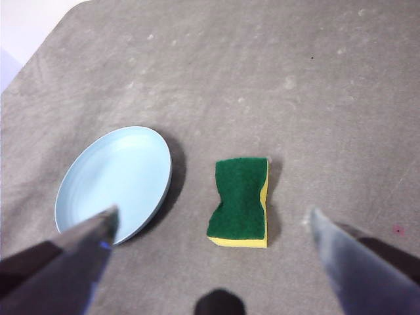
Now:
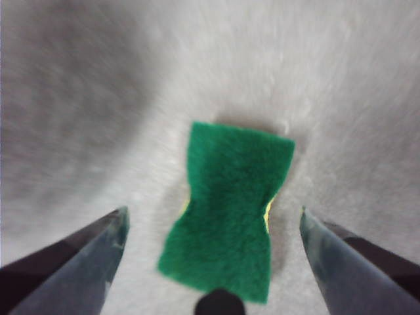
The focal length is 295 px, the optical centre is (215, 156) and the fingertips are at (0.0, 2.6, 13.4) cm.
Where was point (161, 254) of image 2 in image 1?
[208, 227]
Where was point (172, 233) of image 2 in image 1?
[213, 217]
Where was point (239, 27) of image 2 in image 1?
[238, 119]
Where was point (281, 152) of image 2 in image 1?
[260, 164]
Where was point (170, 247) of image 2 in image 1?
[212, 222]
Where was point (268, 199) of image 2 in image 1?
[259, 189]
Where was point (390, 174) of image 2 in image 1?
[332, 169]
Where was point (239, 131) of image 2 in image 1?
[237, 159]
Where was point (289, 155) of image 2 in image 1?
[264, 164]
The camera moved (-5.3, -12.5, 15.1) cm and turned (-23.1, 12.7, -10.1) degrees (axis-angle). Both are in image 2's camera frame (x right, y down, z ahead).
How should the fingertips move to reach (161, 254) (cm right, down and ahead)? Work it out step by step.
Match in image 1: (208, 227)
Lens distortion: small
With the camera's turn undone = (208, 227) rotated by (23.1, -12.7, 10.1) degrees = (139, 98)
Disparity in y = 98 - 254 = -156 px
Pixels from centre = 98 - 156 = -58 px
Depth = (focal length * move down - pixels from centre * move ahead) / disparity = (295 * (-12.5) - (-58) * 15.1) / (-156) = (-3687.5 - (-875.8)) / (-156) = -2811.7 / (-156) = 18.0 cm
Right of the camera = (x - centre x) * depth / focal length = (161 - 215) * 18.0 / 295 = -3.3 cm
Down from the camera = (y - centre y) * depth / focal length = (254 - 156) * 18.0 / 295 = 6.0 cm
From the fingertips = (right, down, depth) - fingertips = (-3.3, 6.0, 18.0) - (0.0, 2.6, 13.4) = (-3.3, 3.4, 4.6) cm
Would the fingertips close on that exact spot? no
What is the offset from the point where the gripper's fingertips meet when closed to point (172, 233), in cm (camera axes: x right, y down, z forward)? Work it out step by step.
Match in image 1: (213, 217)
Lens distortion: small
With the camera's turn undone = (213, 217) rotated by (23.1, -12.7, 10.1) degrees = (146, 89)
Disparity in y = 89 - 233 = -144 px
Pixels from centre = 89 - 156 = -67 px
Depth = (focal length * move down - pixels from centre * move ahead) / disparity = (295 * (-12.5) - (-67) * 15.1) / (-144) = (-3687.5 - (-1011.7)) / (-144) = -2675.8 / (-144) = 18.6 cm
Right of the camera = (x - centre x) * depth / focal length = (172 - 215) * 18.6 / 295 = -2.7 cm
Down from the camera = (y - centre y) * depth / focal length = (233 - 156) * 18.6 / 295 = 4.9 cm
From the fingertips = (right, down, depth) - fingertips = (-2.7, 4.9, 18.6) - (0.0, 2.6, 13.4) = (-2.7, 2.3, 5.2) cm
Would the fingertips close on that exact spot? no
